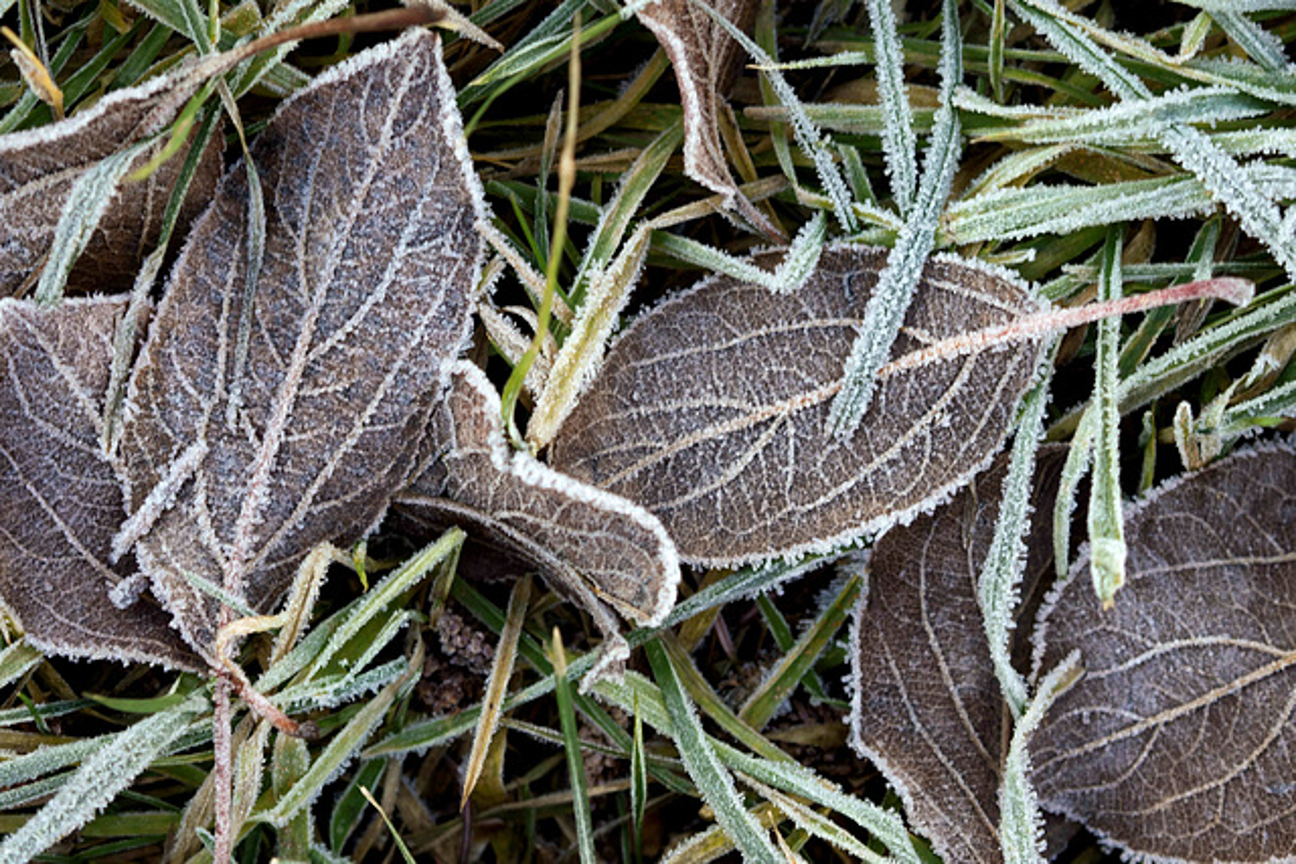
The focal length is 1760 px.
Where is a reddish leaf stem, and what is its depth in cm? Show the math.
Position in the image: (1070, 322)
Edges: (879, 371), (1248, 282)
Span in the image = sqrt((1248 - 879)**2 + (371 - 282)**2) = 380 px
Actual span ~ 4.9 cm
Distance from the camera = focal length * actual span / span in the image = 1760 * 4.9 / 380 = 22.7 cm
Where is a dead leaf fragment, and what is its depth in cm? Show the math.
Position in the image: (304, 334)
Edges: (183, 632), (432, 37)
Span in the image = sqrt((432 - 183)**2 + (632 - 37)**2) = 645 px
Actual span ~ 8.6 cm
Distance from the camera = focal length * actual span / span in the image = 1760 * 8.6 / 645 = 23.5 cm
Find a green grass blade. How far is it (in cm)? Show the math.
Position in the image: (1106, 440)
Edges: (1106, 606), (1114, 225)
Span in the image = sqrt((1114 - 1106)**2 + (606 - 225)**2) = 381 px
Actual span ~ 5.0 cm
Distance from the camera = focal length * actual span / span in the image = 1760 * 5.0 / 381 = 23.1 cm
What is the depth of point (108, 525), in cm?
23.7
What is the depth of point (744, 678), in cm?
26.6
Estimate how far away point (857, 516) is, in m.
0.235
